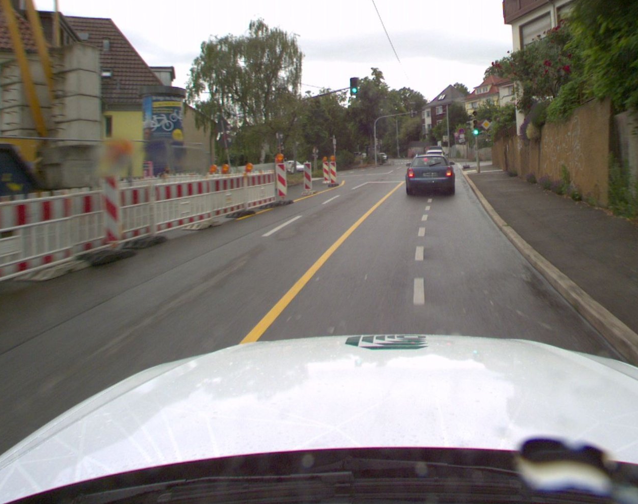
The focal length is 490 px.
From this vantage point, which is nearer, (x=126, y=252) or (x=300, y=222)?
(x=126, y=252)

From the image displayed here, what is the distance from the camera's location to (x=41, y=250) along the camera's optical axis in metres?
6.96

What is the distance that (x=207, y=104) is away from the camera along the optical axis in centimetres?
3690

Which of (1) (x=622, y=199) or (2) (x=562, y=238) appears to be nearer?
(2) (x=562, y=238)

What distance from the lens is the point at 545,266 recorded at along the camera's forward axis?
19.5ft

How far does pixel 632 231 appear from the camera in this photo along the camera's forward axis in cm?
747

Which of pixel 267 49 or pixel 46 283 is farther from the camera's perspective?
pixel 267 49

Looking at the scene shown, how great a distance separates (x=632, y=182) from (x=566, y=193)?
15.3ft

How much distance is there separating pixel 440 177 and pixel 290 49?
74.5 ft

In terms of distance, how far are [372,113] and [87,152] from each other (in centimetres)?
4887

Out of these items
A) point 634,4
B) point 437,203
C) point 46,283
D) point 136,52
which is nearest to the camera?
point 634,4

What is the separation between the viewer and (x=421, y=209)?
41.6 feet

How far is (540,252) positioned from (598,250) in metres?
0.76

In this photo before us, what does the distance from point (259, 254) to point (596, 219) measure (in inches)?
245

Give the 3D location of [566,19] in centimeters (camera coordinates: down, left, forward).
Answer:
(-299, -327, 573)

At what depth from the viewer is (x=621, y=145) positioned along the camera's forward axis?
939cm

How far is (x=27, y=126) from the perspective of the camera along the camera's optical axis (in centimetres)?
1308

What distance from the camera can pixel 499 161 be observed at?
2893cm

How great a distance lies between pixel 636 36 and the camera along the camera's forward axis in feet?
23.9

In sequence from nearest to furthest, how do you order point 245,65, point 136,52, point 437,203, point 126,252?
1. point 126,252
2. point 437,203
3. point 136,52
4. point 245,65

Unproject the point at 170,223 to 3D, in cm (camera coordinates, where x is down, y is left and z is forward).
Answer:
(-61, 280, 995)

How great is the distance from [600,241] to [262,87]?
30912 millimetres

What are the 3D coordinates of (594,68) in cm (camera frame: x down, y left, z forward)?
(-347, -540, 858)
